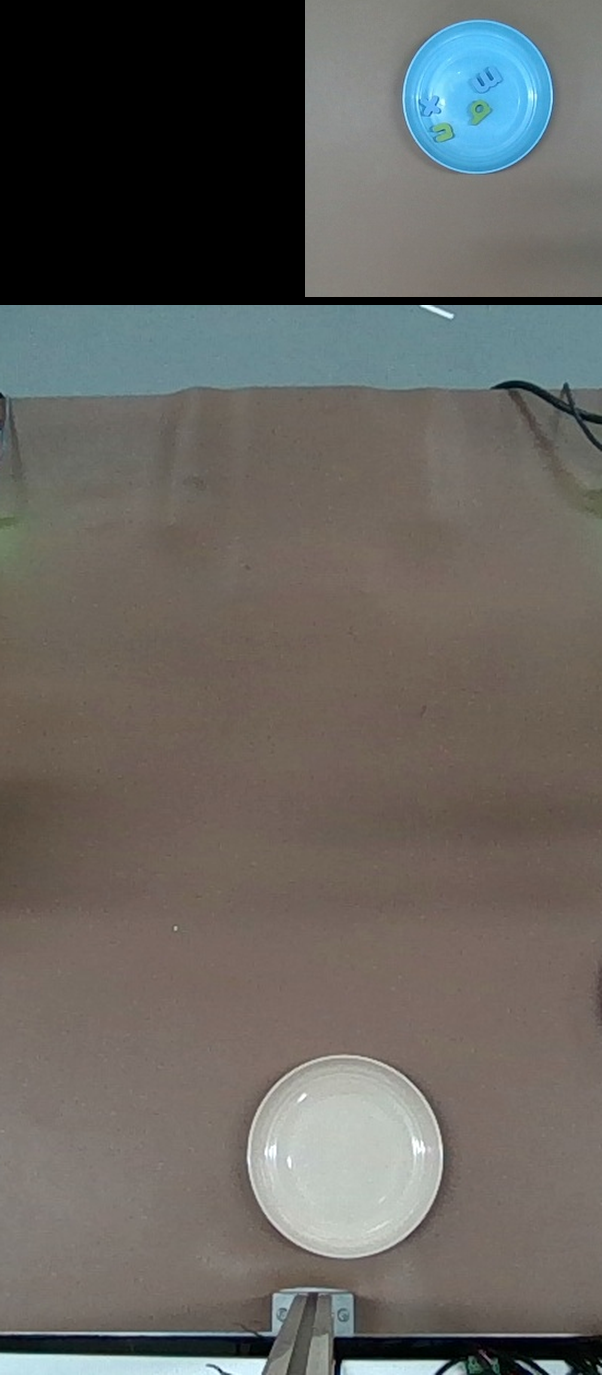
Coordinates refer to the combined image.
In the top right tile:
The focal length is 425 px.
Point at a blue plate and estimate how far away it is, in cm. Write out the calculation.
Location: (518, 127)
Edge pixels: (477, 20), (477, 174)
Apparent size = 174 − 20 = 154 px
Physical size ≈ 20.0 cm
Depth = focal length × physical size ÷ apparent size = 425 × 20.0 ÷ 154 = 55.2 cm
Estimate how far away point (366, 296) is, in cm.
63.8
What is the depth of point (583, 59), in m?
0.574
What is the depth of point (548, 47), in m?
0.572
